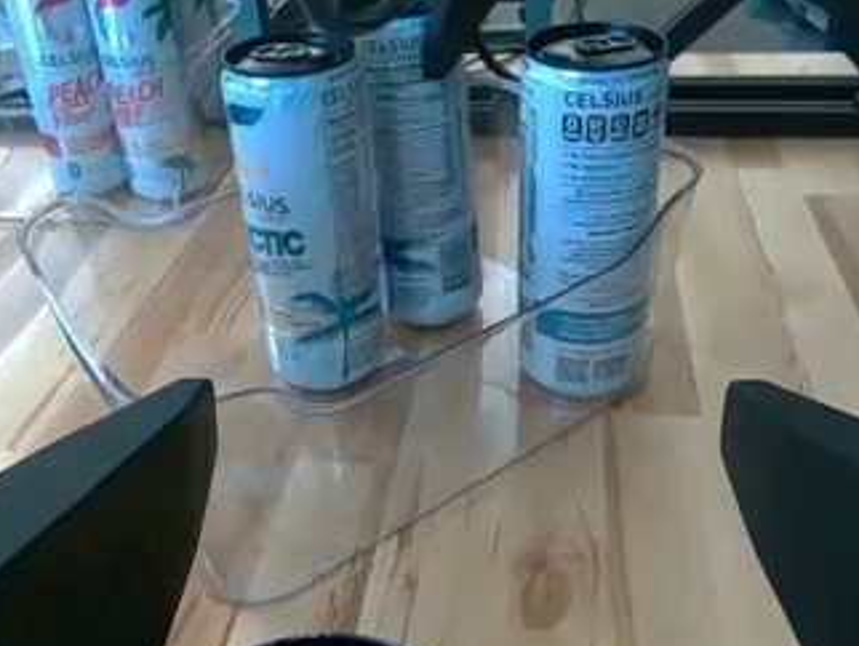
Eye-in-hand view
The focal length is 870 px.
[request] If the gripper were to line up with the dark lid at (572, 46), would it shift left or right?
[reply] Right
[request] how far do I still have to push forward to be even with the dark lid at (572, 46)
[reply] About 9.9 in
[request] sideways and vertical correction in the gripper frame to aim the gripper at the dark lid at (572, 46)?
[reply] Right 2.2 in, up 0.9 in
